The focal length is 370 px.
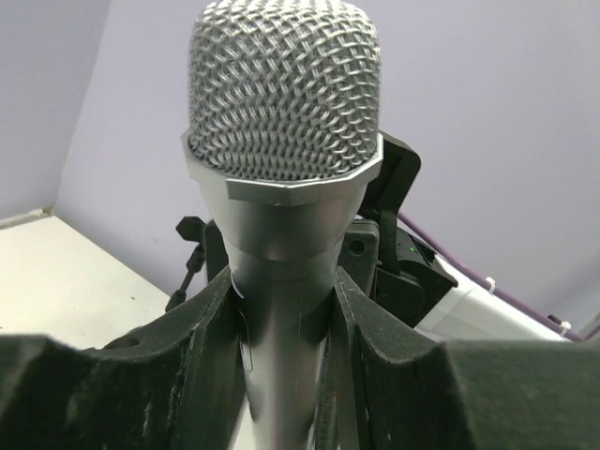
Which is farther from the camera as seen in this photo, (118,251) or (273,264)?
(118,251)

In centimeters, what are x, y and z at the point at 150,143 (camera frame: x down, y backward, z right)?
(-17.3, -73.9, -30.8)

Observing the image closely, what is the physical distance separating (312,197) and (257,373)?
0.077 meters

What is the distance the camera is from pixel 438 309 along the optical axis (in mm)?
298

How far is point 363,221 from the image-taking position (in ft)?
0.640

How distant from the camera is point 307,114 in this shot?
0.074 m

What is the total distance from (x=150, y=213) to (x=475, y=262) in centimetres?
65.8

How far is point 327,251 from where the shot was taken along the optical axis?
9.8cm

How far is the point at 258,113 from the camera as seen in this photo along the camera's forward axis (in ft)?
0.242

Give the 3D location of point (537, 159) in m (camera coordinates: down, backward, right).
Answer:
(-0.112, -0.584, 0.378)

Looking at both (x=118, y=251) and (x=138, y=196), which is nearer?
(x=138, y=196)

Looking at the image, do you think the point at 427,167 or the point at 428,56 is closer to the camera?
the point at 428,56

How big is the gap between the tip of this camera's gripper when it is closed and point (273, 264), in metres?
0.054

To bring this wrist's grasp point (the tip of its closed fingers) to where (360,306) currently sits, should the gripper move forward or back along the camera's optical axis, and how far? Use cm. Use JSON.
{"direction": "back", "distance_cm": 5.0}

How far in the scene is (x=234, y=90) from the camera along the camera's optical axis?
0.074 m

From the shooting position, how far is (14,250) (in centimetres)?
67.8

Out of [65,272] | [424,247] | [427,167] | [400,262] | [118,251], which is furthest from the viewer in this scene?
[118,251]

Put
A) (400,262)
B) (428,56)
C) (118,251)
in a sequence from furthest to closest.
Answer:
(118,251) > (428,56) > (400,262)

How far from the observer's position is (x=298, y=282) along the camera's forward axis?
10.1 cm

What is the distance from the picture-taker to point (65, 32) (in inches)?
24.28

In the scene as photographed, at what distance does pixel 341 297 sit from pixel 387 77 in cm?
57.8

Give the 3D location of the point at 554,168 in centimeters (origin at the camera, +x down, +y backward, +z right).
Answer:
(-9.8, -58.2, 40.4)

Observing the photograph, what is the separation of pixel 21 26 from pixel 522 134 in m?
0.792

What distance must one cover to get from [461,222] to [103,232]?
0.757 metres

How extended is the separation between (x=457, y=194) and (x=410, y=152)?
420mm

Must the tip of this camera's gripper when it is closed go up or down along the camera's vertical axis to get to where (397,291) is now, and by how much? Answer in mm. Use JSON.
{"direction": "down", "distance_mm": 27}

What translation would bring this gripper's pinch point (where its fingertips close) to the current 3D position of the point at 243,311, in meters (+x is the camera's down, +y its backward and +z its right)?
(0.007, 0.033, -0.012)
